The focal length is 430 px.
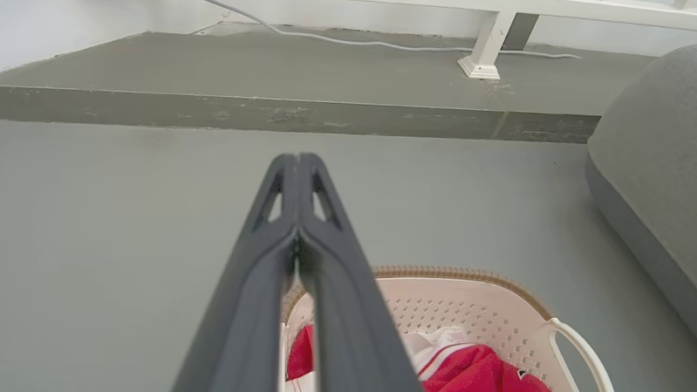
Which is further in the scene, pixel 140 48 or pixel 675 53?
pixel 140 48

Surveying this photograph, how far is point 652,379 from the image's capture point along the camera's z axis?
0.605 m

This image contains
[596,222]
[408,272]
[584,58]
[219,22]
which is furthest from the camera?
[584,58]

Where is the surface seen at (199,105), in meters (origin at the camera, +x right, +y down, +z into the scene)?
(-0.270, -0.164, 0.733)

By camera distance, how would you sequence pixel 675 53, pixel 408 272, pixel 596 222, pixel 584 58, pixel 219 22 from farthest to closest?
pixel 584 58 → pixel 219 22 → pixel 596 222 → pixel 675 53 → pixel 408 272

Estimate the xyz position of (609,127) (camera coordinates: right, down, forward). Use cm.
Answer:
(40.0, -10.8, 71.0)

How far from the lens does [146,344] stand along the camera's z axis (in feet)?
1.613

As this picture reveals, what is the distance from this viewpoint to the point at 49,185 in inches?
24.02

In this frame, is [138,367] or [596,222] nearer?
[138,367]

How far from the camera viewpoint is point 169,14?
0.857 m

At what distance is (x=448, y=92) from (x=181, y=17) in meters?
0.603

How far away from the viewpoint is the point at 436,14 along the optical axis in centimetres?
106.7

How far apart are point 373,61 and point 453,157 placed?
0.269 meters

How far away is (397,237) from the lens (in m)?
0.682

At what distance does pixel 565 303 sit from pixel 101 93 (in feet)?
2.632

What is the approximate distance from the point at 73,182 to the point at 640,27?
1.386 metres

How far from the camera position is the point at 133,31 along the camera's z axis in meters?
0.830

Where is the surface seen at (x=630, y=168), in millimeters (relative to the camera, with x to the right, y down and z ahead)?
(400, -43, 667)

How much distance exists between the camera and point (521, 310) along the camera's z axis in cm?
49.2

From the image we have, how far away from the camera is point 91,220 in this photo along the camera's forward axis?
0.587 metres

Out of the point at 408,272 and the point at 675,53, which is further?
the point at 675,53

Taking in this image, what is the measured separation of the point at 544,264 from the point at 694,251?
0.180m

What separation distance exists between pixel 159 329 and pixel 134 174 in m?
0.278
